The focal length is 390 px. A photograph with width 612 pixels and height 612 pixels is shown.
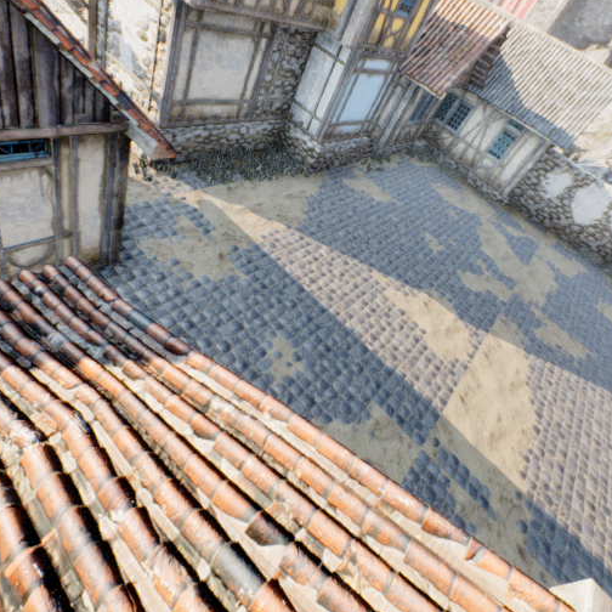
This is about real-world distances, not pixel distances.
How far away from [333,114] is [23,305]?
1112cm

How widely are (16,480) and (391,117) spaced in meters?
16.7

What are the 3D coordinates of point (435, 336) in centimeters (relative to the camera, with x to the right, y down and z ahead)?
(329, 75, 992)

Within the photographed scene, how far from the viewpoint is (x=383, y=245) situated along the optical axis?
465 inches

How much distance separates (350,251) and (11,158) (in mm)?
7887

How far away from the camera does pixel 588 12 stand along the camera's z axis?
3824cm

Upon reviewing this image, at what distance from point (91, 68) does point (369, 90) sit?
10.8 metres

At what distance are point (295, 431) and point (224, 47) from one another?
9.97 m

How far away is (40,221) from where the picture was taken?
5.80 meters

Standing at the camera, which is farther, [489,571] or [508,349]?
[508,349]

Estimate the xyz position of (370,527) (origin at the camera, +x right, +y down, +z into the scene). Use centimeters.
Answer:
(32, 106, 197)

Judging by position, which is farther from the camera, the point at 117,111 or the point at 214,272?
the point at 214,272

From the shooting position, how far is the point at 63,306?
299cm

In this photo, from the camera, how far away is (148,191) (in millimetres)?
9332

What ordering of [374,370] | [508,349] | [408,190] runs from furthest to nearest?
[408,190], [508,349], [374,370]

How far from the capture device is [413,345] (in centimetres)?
940

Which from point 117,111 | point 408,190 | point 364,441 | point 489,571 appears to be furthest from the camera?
point 408,190

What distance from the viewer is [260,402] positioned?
97.9 inches

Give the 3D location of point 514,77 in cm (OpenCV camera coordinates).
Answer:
(934, -1030, 1648)

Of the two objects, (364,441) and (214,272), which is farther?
(214,272)

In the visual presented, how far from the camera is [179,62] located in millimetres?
8517

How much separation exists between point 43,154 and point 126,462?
190 inches

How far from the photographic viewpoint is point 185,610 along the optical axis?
162 centimetres
